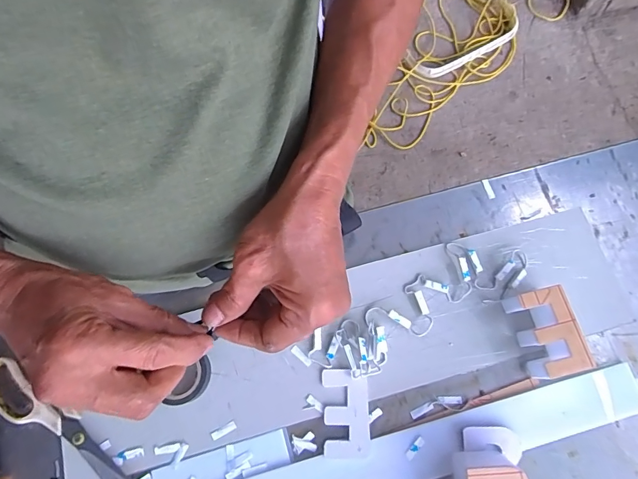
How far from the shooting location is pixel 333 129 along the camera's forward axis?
0.271 meters

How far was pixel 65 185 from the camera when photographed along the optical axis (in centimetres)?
23.5

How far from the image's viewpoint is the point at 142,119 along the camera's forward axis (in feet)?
0.767

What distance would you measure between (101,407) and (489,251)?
40.4 cm

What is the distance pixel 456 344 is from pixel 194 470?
294 millimetres

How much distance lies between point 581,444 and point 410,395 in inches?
6.96

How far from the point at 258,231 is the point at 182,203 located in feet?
0.175

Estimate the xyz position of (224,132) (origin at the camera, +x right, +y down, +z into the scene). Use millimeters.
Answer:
(-58, -66, 251)

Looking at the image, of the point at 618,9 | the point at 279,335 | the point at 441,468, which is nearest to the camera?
the point at 279,335

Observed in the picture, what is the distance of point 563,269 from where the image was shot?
0.456 metres

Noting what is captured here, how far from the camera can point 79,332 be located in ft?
0.740

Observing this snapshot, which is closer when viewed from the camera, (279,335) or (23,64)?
(23,64)

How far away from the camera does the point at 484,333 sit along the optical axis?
43.9 centimetres

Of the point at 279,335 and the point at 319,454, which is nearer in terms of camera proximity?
the point at 279,335

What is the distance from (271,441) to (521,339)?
28.3 centimetres

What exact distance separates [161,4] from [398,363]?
37.4 centimetres

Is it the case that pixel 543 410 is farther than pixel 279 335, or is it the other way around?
pixel 543 410

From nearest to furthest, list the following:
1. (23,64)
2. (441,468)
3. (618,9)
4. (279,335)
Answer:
(23,64) < (279,335) < (441,468) < (618,9)

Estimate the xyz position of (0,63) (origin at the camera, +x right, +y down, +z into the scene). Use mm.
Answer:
(-159, -88, 204)

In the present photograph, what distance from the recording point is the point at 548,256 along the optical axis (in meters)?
0.458

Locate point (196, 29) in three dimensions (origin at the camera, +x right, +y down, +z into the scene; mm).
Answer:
(-63, -108, 209)

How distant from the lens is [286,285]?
0.837 feet

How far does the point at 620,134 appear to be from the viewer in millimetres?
1329
